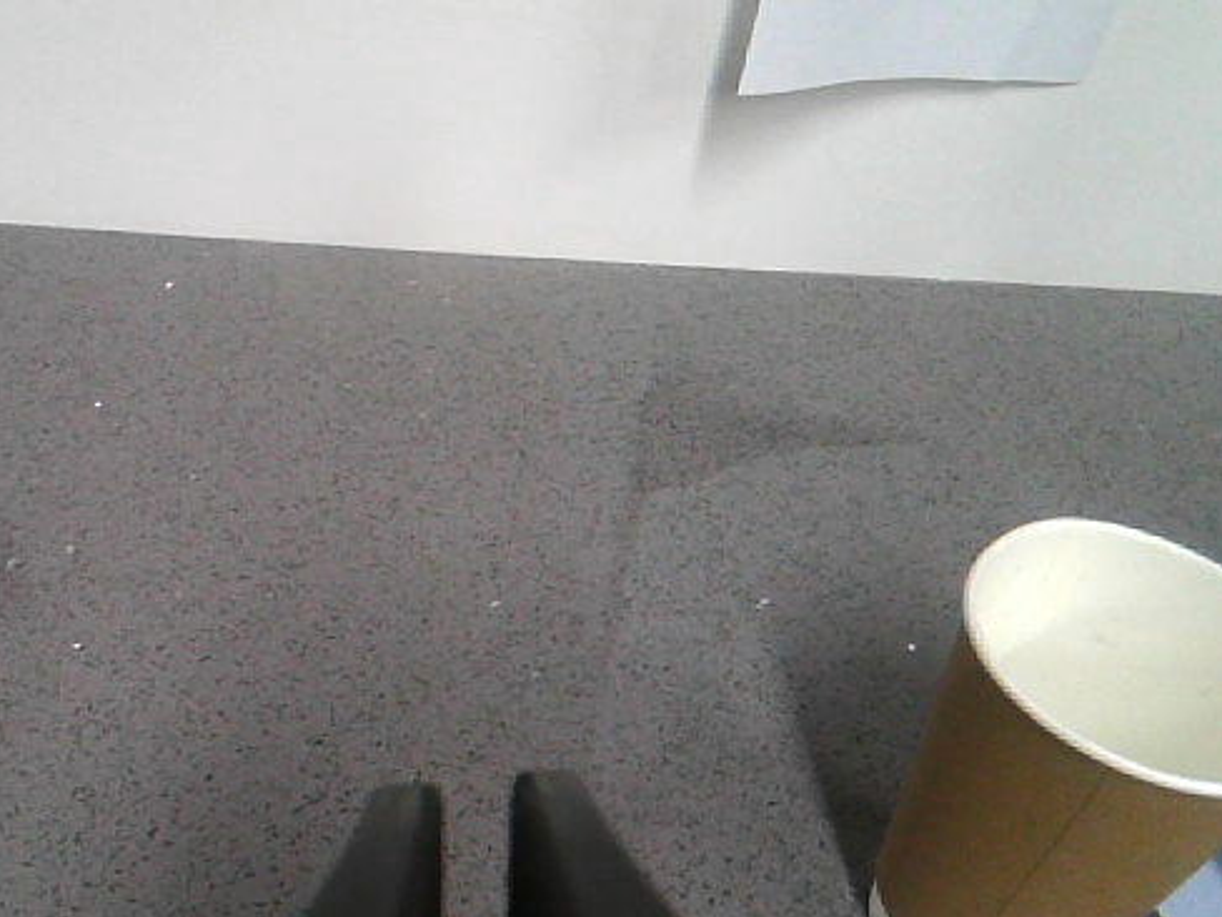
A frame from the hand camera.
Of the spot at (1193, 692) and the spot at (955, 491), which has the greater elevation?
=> spot at (1193, 692)
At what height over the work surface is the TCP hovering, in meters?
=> 0.233
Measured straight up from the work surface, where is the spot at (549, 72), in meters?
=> 0.103
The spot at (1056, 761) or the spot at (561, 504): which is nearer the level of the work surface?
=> spot at (561, 504)
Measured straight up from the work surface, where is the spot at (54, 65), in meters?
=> 0.086
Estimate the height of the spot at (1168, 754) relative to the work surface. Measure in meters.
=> 0.084
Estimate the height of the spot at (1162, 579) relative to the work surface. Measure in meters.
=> 0.120
